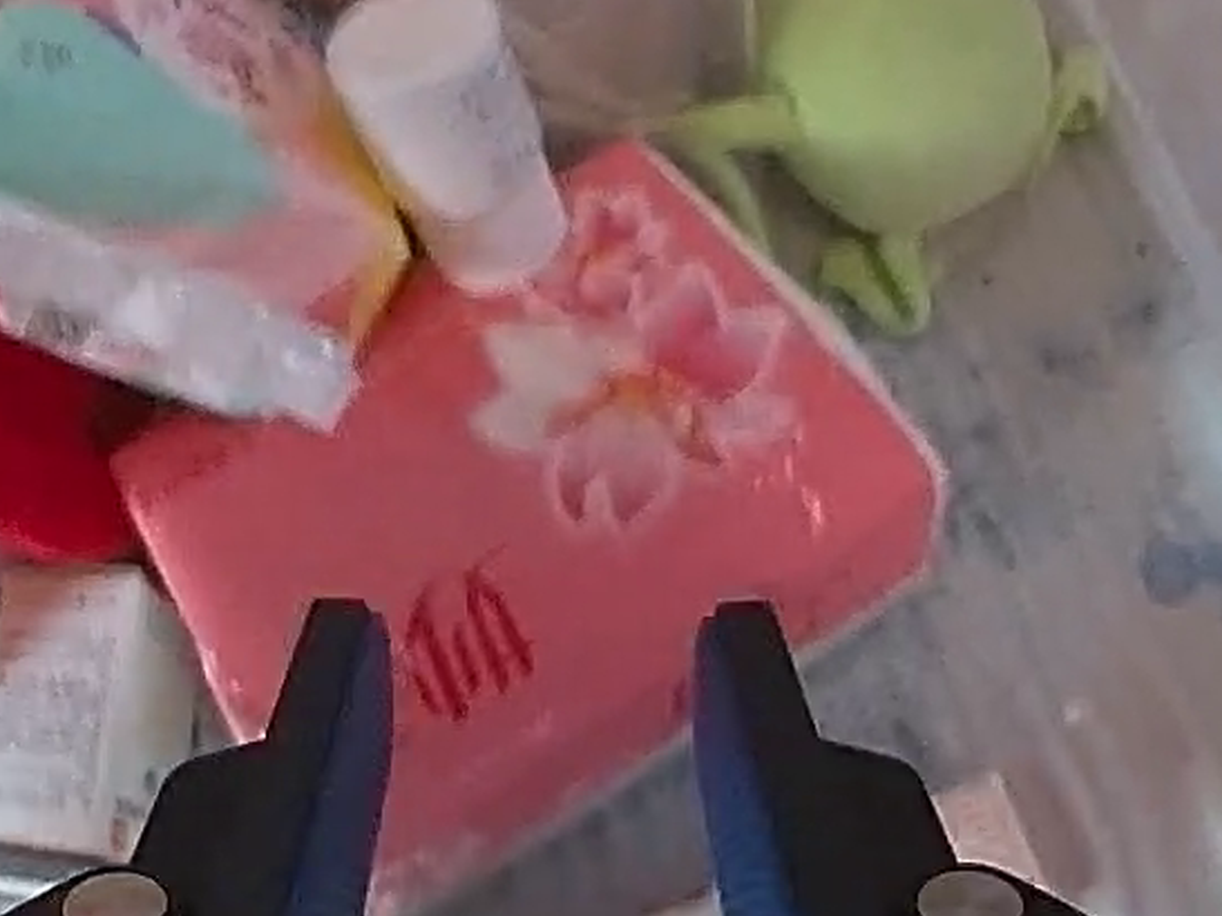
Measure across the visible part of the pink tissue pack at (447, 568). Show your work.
Actual size ≈ 11.6 cm
Edge pixels: (221, 714), (830, 322)
Size in the image = √((830 - 221)² + (714 - 322)²) = 724 px
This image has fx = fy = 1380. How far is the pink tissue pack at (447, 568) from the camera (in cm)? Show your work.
Depth = focal length · actual size / size in the image = 1380 · 11.6 / 724 = 22.1 cm
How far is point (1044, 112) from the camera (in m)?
0.259
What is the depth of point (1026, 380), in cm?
26.2
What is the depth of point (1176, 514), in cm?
24.3
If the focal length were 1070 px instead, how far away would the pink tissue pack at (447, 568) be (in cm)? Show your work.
Depth = focal length · actual size / size in the image = 1070 · 11.6 / 724 = 17.1 cm
